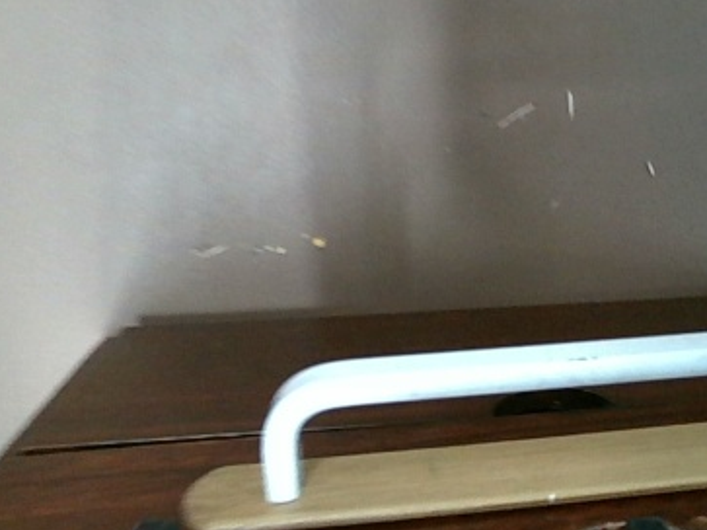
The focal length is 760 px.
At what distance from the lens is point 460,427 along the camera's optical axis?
0.222 metres

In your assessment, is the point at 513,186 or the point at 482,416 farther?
the point at 513,186

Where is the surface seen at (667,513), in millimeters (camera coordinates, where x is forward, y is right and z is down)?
(171, 74, 59)

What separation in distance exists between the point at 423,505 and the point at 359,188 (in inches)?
6.65

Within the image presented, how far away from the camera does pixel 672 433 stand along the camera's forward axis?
198 millimetres

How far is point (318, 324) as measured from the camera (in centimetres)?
32.7

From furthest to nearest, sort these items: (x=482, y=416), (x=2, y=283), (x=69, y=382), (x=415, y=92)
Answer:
(x=2, y=283)
(x=415, y=92)
(x=69, y=382)
(x=482, y=416)

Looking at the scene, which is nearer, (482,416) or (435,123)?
(482,416)

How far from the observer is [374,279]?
33.4 cm

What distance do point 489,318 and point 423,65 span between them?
0.362 ft

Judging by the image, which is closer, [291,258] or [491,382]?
[491,382]

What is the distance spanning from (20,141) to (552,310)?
0.231 meters

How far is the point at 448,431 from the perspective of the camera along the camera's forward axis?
220 millimetres

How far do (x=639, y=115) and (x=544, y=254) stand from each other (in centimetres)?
7.3

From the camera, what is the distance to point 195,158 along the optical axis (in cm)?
32.0

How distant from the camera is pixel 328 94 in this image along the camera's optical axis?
31.3cm

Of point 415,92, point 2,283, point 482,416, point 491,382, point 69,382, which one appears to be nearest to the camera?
point 491,382

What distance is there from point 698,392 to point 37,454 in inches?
8.01

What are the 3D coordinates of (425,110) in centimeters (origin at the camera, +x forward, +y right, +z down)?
(31.4, 3.1, -6.5)

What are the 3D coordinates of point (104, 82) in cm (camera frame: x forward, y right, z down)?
(31.3, -9.8, -7.2)

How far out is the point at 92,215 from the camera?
12.87 inches

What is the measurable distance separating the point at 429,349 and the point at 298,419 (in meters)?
0.115

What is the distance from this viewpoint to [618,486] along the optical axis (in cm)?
17.8
